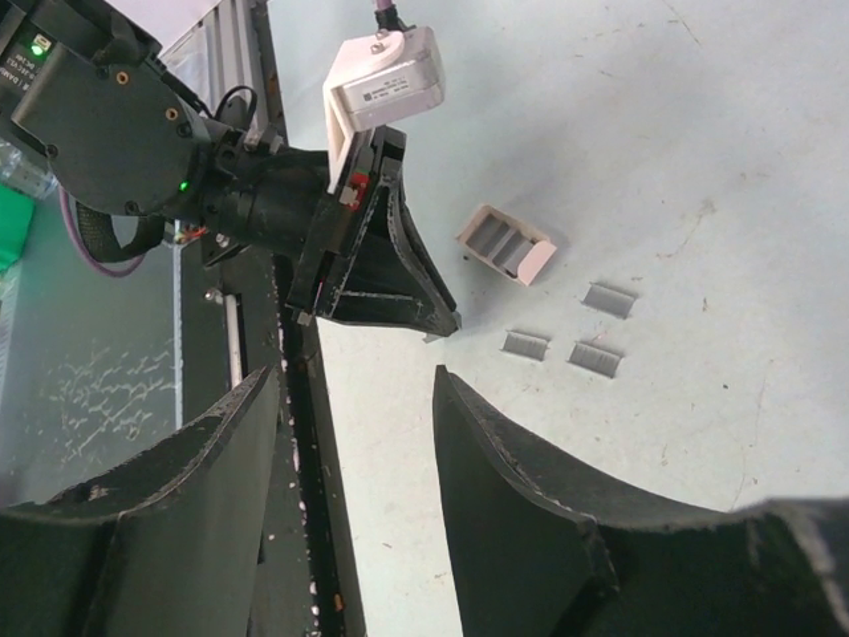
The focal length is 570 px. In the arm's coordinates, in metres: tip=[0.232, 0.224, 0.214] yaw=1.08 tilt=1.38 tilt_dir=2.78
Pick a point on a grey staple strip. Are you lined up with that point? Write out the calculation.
Grey staple strip: pixel (590, 357)
Spot straight below the gripper: (570, 488)
Gap right in the image ≈ 0.023 m
Gap up in the image ≈ 0.069 m
Image right, in the arm's axes = (cos(yaw), sin(yaw)) = (cos(1.08), sin(1.08)) = (0.471, 0.882)
Image up, in the arm's axes = (-sin(yaw), cos(yaw)) = (-0.882, 0.471)
Move = gap right × image right + gap up × image up = 0.023 × (0.471, 0.882) + 0.069 × (-0.882, 0.471) = (-0.050, 0.053) m
New position = tip + move = (0.232, 0.224) + (-0.050, 0.053) = (0.182, 0.277) m
Length of the move = √((-0.050)² + 0.053²) = 0.073 m
Lined up (within 0.02 m)? 0.073 ≥ 0.02, so no
